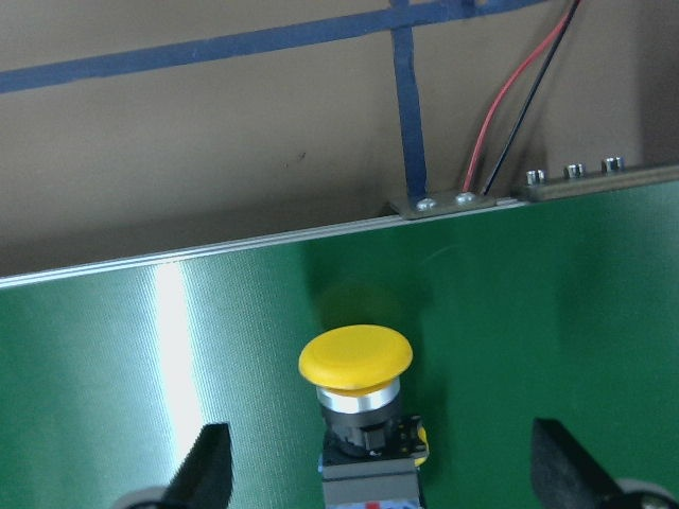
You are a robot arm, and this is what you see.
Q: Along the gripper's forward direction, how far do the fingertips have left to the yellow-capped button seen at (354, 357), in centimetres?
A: 1.0 centimetres
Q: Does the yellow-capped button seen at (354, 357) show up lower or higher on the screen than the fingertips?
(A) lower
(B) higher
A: (B)
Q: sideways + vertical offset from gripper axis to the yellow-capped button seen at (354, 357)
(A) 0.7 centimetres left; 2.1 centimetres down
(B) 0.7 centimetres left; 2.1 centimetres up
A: (B)
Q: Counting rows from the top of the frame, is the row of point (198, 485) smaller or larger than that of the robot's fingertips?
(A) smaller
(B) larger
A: (B)
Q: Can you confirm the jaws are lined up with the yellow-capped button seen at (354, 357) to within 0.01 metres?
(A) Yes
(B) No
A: (B)
